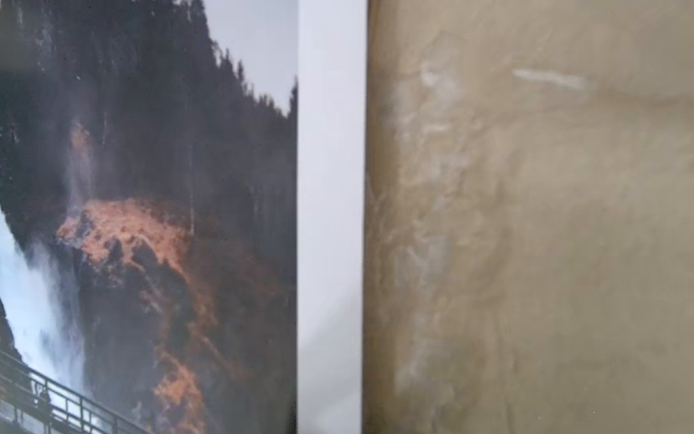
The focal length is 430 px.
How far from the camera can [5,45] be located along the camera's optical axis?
0.511 feet

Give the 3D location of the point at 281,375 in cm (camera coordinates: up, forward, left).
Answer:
(-3.6, 10.4, 1.7)

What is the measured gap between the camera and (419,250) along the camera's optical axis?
0.292 ft

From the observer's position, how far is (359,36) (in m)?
0.088

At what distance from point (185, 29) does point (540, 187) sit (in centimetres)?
9.0

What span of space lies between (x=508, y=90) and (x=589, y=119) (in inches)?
0.53

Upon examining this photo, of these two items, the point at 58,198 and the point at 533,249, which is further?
the point at 58,198

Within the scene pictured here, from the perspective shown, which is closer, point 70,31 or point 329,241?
point 329,241

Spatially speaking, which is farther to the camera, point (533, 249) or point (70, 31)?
point (70, 31)

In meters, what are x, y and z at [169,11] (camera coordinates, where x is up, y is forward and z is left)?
(0.051, 0.110, 0.048)

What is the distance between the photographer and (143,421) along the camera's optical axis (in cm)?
13.1

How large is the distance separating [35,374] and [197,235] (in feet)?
0.367

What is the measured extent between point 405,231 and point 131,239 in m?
0.085

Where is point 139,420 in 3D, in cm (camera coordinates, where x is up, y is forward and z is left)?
(-6.1, 13.2, 6.7)

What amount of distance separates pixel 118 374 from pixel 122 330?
0.015 m

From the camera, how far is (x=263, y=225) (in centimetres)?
10.3

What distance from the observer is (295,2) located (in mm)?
92

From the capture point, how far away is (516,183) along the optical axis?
0.263 feet

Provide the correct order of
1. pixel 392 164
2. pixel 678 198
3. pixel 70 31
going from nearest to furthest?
pixel 678 198 → pixel 392 164 → pixel 70 31

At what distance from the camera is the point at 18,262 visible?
161mm

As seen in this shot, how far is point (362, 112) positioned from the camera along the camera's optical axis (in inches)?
3.54

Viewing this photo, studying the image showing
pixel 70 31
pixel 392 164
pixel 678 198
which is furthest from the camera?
pixel 70 31

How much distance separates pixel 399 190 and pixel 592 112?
3.5 cm
